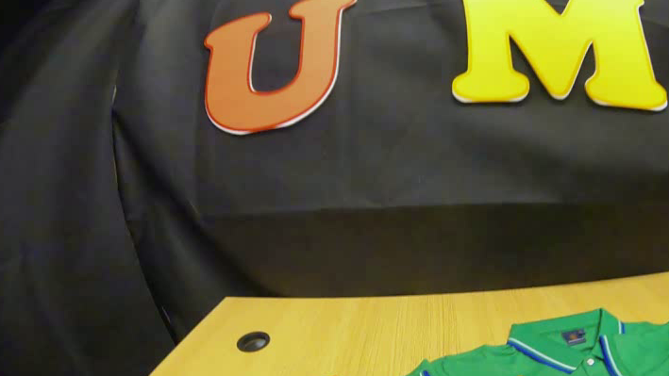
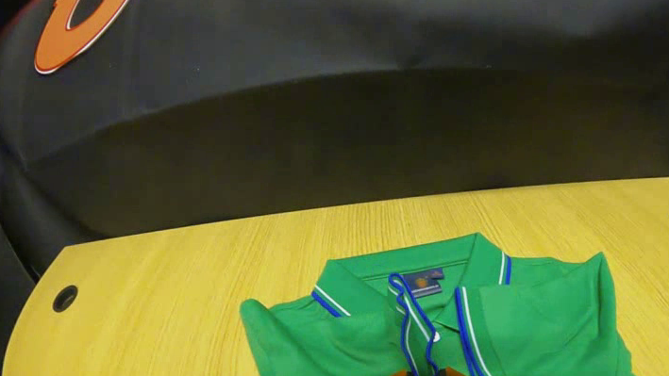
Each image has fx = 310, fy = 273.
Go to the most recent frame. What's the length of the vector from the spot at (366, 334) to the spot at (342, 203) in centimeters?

17.2

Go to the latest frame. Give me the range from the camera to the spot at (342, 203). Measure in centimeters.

32.3

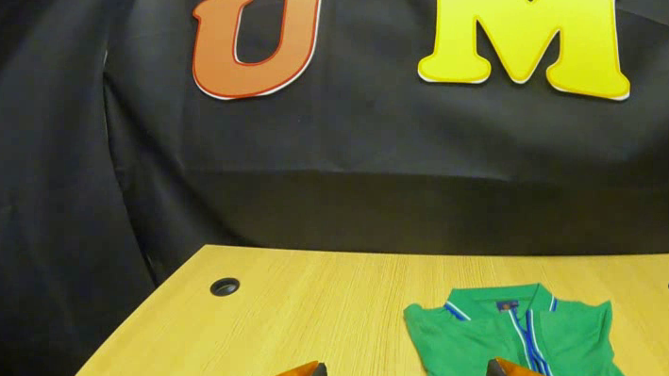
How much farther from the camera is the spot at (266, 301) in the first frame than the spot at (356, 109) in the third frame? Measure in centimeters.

6.9

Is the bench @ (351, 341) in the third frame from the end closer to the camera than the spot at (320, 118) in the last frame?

yes

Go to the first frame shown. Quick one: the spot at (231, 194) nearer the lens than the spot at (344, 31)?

no

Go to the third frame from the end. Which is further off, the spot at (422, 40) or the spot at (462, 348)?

spot at (422, 40)

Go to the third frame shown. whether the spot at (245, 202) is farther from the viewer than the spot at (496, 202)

yes

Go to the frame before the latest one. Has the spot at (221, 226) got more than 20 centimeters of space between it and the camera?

yes

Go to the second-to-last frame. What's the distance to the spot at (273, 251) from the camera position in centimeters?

27.6

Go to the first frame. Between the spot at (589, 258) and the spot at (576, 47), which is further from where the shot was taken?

spot at (589, 258)

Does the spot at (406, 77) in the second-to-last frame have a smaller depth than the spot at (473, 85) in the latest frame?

yes

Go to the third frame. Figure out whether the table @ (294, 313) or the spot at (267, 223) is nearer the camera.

table @ (294, 313)

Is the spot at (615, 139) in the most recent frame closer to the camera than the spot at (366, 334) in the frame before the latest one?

no

